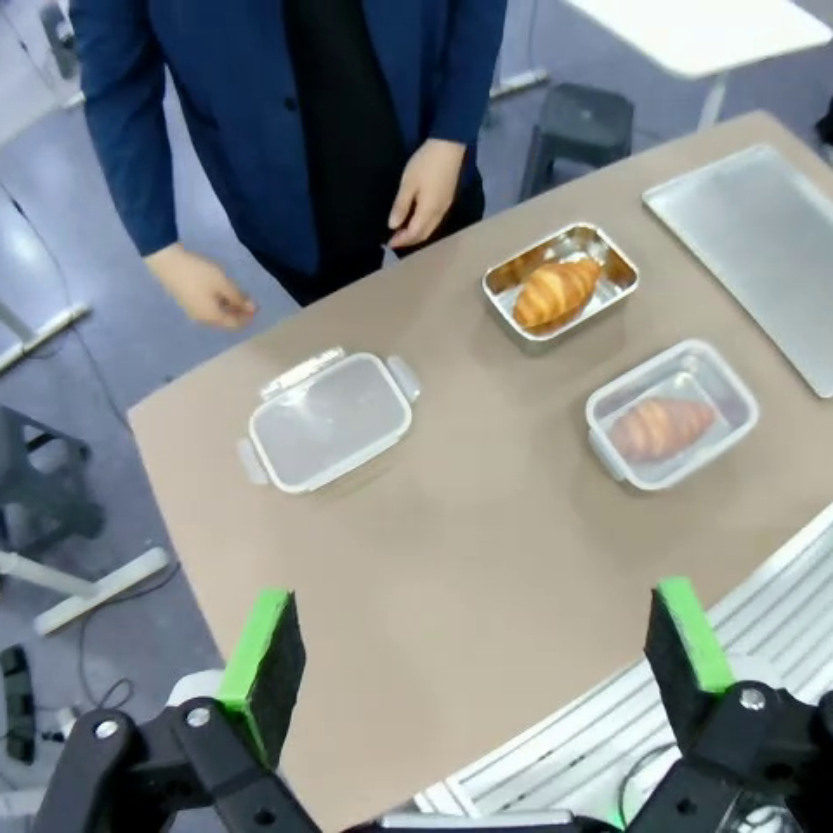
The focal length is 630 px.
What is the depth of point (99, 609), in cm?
153.3
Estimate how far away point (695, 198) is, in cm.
90.1
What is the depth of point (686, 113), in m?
2.253
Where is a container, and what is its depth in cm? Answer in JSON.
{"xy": [689, 372], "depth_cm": 76.0}
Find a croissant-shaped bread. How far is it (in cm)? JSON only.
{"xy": [658, 426], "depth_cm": 73.7}
